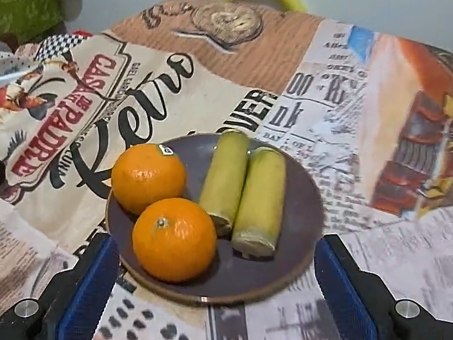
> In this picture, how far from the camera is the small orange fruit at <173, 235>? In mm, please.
235 mm.
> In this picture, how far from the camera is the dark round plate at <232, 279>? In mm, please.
257 mm.
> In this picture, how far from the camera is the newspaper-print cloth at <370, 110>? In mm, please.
428 mm.
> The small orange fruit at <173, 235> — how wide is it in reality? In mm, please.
61 mm.
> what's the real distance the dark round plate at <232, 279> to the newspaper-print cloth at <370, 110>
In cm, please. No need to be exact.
31 cm.
